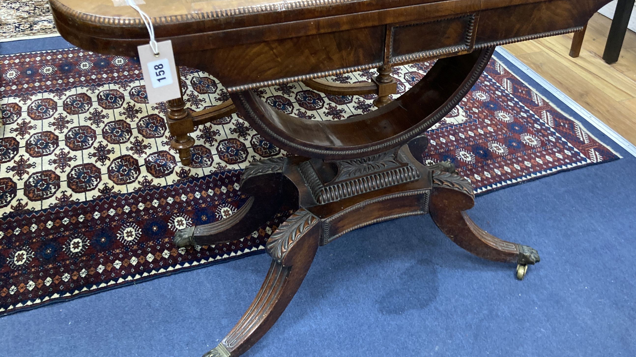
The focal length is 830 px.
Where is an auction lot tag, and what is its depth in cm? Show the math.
Position in the image: (159, 72)
Opposite edges: (157, 43), (164, 100)
Size in the image = sqrt((164 - 157)^2 + (100 - 43)^2) = 57 px
True size ≈ 7.5 cm
Depth = focal length * true size / size in the image = 830 * 7.5 / 57 = 109.2 cm
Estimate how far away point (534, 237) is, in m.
1.72
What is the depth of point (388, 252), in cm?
166.4
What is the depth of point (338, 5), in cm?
111.8
